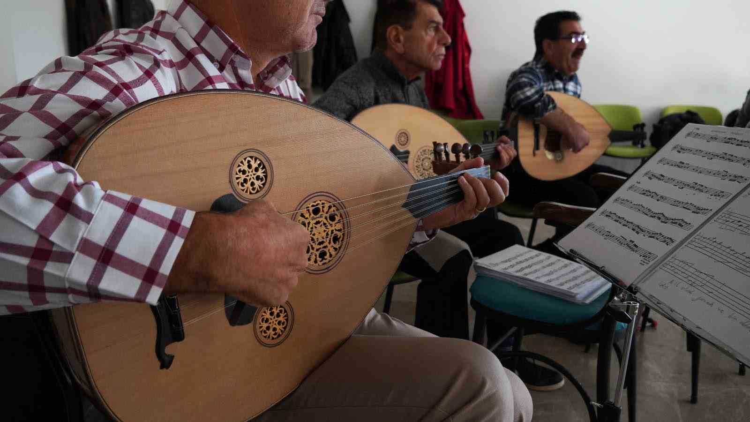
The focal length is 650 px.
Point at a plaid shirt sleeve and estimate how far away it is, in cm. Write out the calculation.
Position in the image: (528, 94)
Edges: (516, 72), (543, 116)
Size in pixels = sqrt((543 - 516)**2 + (116 - 72)**2) = 52 px
Real size ~ 18.2 cm
Depth = focal length * real size / size in pixels = 650 * 18.2 / 52 = 227.5 cm
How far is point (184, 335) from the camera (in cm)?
82.4
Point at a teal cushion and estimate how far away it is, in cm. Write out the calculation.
Position in the image: (535, 303)
Edges: (470, 289), (626, 325)
Size in pixels = sqrt((626 - 470)**2 + (325 - 289)**2) = 160 px
Real size ~ 32.0 cm
Depth = focal length * real size / size in pixels = 650 * 32.0 / 160 = 130.0 cm
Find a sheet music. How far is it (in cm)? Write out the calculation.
Position in the image: (543, 273)
Edges: (477, 259), (607, 288)
Size in pixels = sqrt((607 - 477)**2 + (288 - 259)**2) = 133 px
Real size ~ 28.5 cm
Depth = focal length * real size / size in pixels = 650 * 28.5 / 133 = 139.3 cm
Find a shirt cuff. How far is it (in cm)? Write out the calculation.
Position in the image: (127, 249)
Edges: (71, 299), (178, 207)
Size in pixels = sqrt((178 - 71)**2 + (299 - 207)**2) = 141 px
Real size ~ 15.4 cm
Depth = focal length * real size / size in pixels = 650 * 15.4 / 141 = 71.0 cm
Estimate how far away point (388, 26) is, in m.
2.04
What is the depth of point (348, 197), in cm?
103.0
